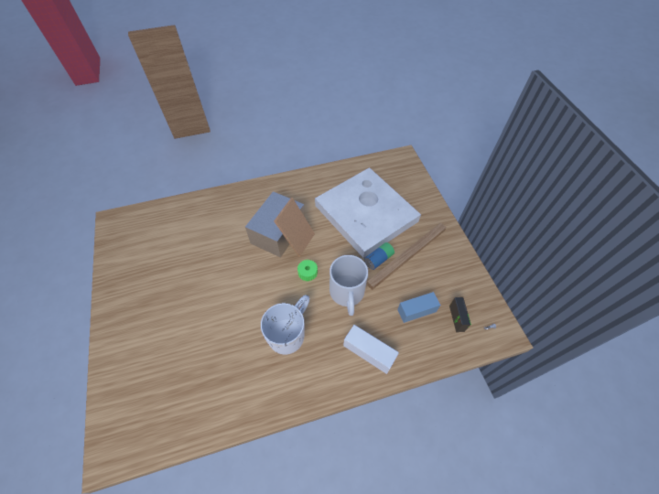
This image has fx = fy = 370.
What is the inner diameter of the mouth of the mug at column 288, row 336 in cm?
7.5 cm
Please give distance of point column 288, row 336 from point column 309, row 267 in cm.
15.2 cm
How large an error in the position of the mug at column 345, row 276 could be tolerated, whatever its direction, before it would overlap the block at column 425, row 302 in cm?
7.5 cm
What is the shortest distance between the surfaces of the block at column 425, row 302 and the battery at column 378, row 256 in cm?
9.7 cm
